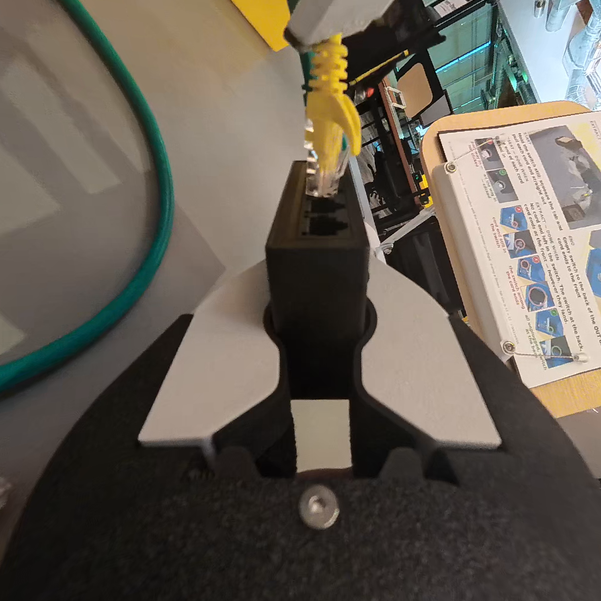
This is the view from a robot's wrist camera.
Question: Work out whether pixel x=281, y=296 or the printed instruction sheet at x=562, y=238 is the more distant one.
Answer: the printed instruction sheet at x=562, y=238

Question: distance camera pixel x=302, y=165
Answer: 12.0 cm

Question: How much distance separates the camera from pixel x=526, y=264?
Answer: 32.2 cm

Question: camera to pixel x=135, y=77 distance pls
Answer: 15.7 cm

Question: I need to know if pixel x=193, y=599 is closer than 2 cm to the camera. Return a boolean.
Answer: false

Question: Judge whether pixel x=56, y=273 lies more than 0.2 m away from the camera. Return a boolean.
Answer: false

